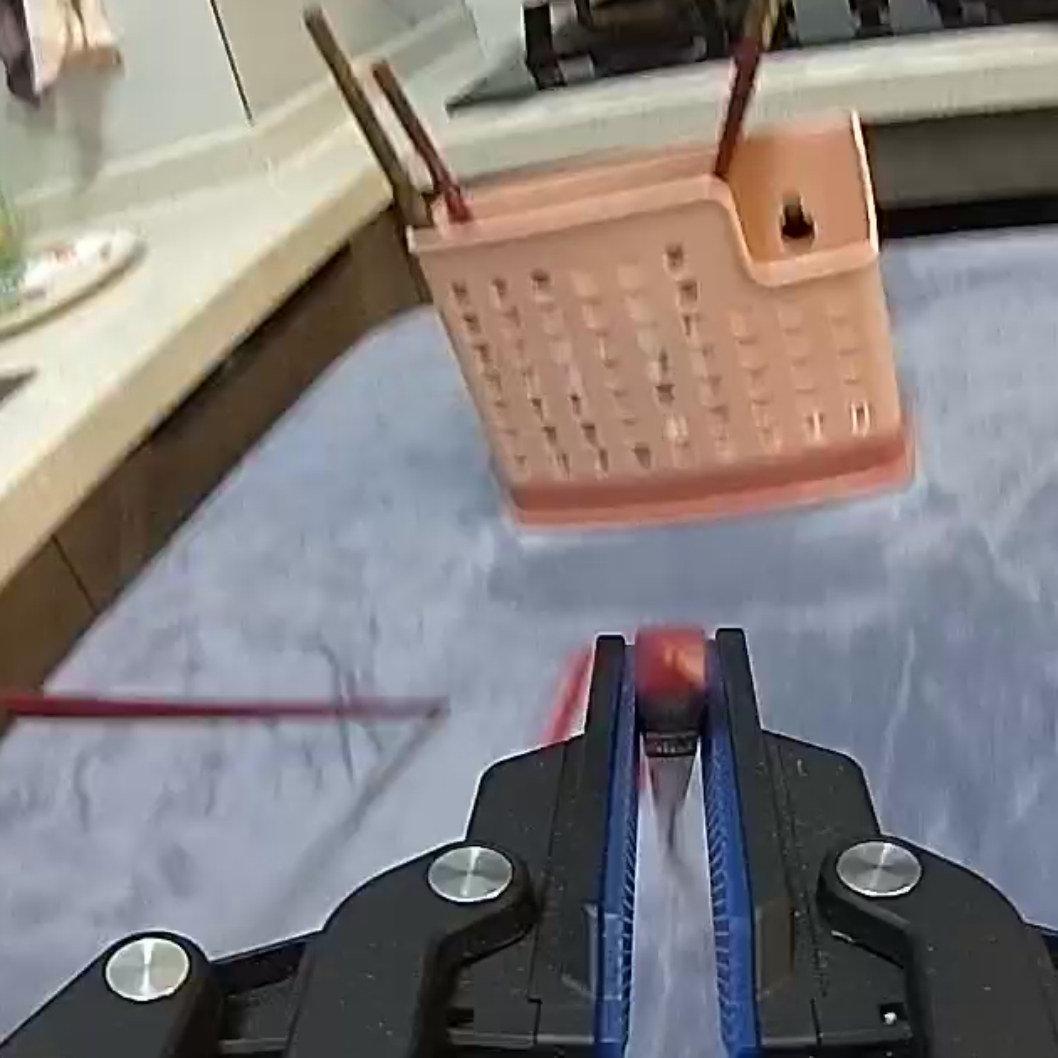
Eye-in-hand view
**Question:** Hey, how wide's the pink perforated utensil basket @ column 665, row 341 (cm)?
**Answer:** 17.9 centimeters

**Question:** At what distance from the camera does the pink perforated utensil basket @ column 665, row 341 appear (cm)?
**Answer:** 41.4 centimeters

